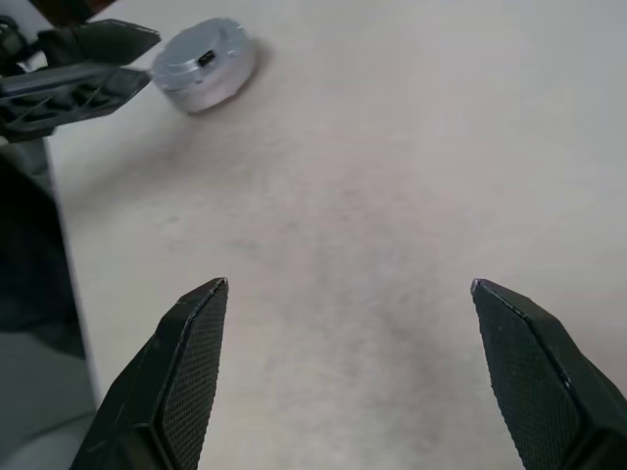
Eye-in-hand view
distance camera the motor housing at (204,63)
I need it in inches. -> 11.9 inches
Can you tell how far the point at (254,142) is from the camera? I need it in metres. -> 0.282 metres
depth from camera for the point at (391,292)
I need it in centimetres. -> 18.6 centimetres
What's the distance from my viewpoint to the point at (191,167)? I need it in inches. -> 11.4 inches
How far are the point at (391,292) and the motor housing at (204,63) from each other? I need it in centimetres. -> 23.4 centimetres
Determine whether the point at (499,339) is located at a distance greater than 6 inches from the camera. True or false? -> False
